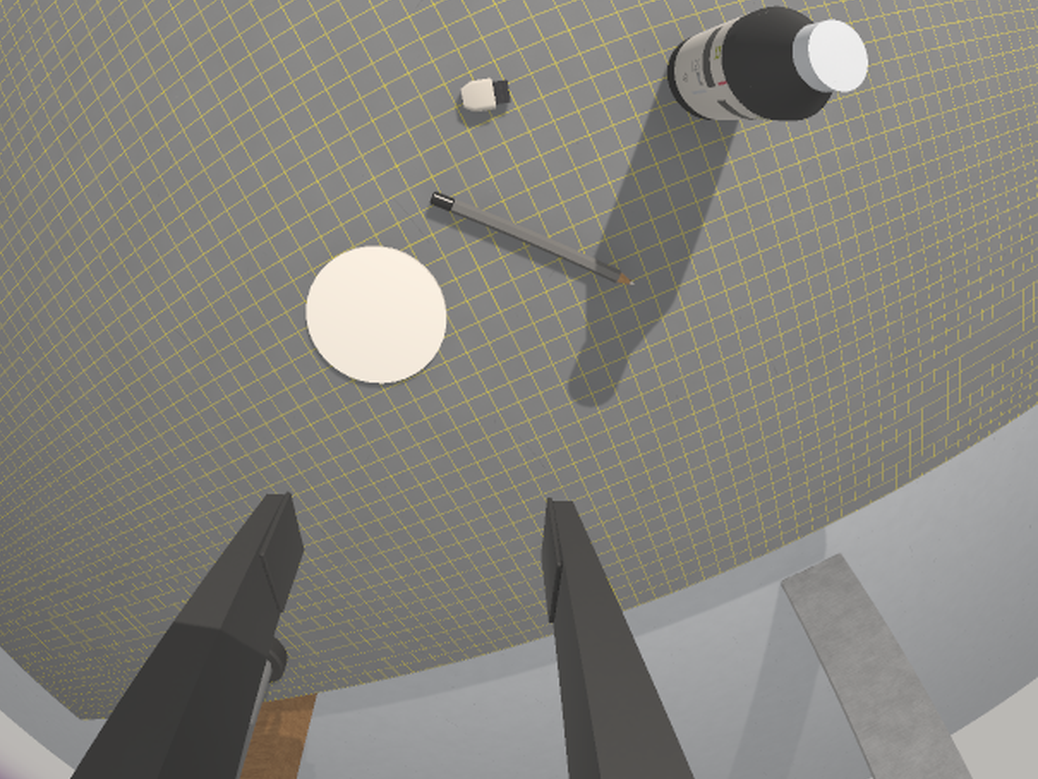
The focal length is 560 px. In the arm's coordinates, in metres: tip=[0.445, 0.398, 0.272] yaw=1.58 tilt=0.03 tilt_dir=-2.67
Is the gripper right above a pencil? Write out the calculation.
Pencil: at (529, 237)
Where the gripper would land: (470, 233)
Gap right in the image ~ 0.036 m
Gap up in the image ~ 0.000 m
Image right, in the arm's axes = (cos(yaw), sin(yaw)) = (cos(1.58), sin(1.58)) = (-0.009, 1.000)
Image up, in the arm's axes = (-sin(yaw), cos(yaw)) = (-1.000, -0.009)
Move = gap right * image right + gap up * image up = 0.036 * (-0.009, 1.000) + 0.000 * (-1.000, -0.009) = (0.000, 0.036) m
Target = tip + move = (0.445, 0.398) + (0.000, 0.036) = (0.445, 0.434) m
Length of the move = sqrt(0.000**2 + 0.036**2) = 0.036 m
Lined up (within 0.02 m)? 0.036 >= 0.02, so no
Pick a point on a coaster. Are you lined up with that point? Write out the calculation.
Coaster: at (376, 314)
Where the gripper would land: (470, 233)
Gap right in the image ~ -0.061 m
Gap up in the image ~ -0.053 m
Image right, in the arm's axes = (cos(yaw), sin(yaw)) = (cos(1.58), sin(1.58)) = (-0.009, 1.000)
Image up, in the arm's axes = (-sin(yaw), cos(yaw)) = (-1.000, -0.009)
Move = gap right * image right + gap up * image up = -0.061 * (-0.009, 1.000) + (-0.053) * (-1.000, -0.009) = (0.054, -0.061) m
Target = tip + move = (0.445, 0.398) + (0.054, -0.061) = (0.499, 0.337) m
Length of the move = sqrt(0.054**2 + (-0.061)**2) = 0.081 m
Lined up (within 0.02 m)? 0.081 >= 0.02, so no
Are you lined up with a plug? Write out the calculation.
Plug: at (484, 95)
Where the gripper would land: (470, 233)
Gap right in the image ~ 0.008 m
Gap up in the image ~ 0.087 m
Image right, in the arm's axes = (cos(yaw), sin(yaw)) = (cos(1.58), sin(1.58)) = (-0.009, 1.000)
Image up, in the arm's axes = (-sin(yaw), cos(yaw)) = (-1.000, -0.009)
Move = gap right * image right + gap up * image up = 0.008 * (-0.009, 1.000) + 0.087 * (-1.000, -0.009) = (-0.087, 0.007) m
Target = tip + move = (0.445, 0.398) + (-0.087, 0.007) = (0.358, 0.405) m
Length of the move = sqrt((-0.087)**2 + 0.007**2) = 0.087 m
Lined up (within 0.02 m)? 0.087 >= 0.02, so no
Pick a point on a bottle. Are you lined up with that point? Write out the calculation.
Bottle: at (766, 67)
Where the gripper would land: (470, 233)
Gap right in the image ~ 0.128 m
Gap up in the image ~ 0.104 m
Image right, in the arm's axes = (cos(yaw), sin(yaw)) = (cos(1.58), sin(1.58)) = (-0.009, 1.000)
Image up, in the arm's axes = (-sin(yaw), cos(yaw)) = (-1.000, -0.009)
Move = gap right * image right + gap up * image up = 0.128 * (-0.009, 1.000) + 0.104 * (-1.000, -0.009) = (-0.105, 0.127) m
Target = tip + move = (0.445, 0.398) + (-0.105, 0.127) = (0.340, 0.525) m
Length of the move = sqrt((-0.105)**2 + 0.127**2) = 0.165 m
Lined up (within 0.02 m)? 0.165 >= 0.02, so no
